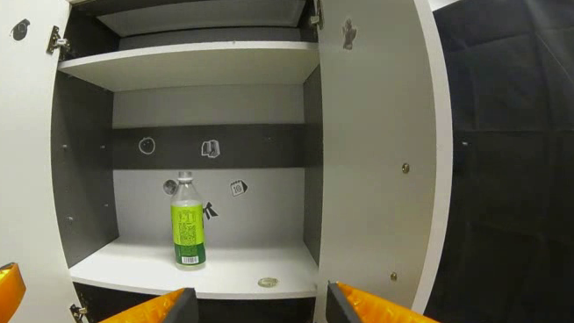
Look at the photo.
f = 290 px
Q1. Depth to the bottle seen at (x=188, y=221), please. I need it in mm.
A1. The range from the camera to the bottle seen at (x=188, y=221) is 504 mm.

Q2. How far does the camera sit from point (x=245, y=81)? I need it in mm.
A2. Relative to the camera, point (x=245, y=81) sits at a depth of 661 mm.

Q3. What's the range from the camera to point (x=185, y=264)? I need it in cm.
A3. The z-distance from the camera to point (x=185, y=264) is 50.5 cm.

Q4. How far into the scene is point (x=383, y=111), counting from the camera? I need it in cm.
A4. Seen from the camera, point (x=383, y=111) lies at a depth of 24.2 cm.

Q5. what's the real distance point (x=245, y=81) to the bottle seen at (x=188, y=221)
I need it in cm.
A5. Straight-line distance, point (x=245, y=81) to the bottle seen at (x=188, y=221): 39.8 cm.

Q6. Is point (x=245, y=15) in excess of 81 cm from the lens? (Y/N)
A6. N

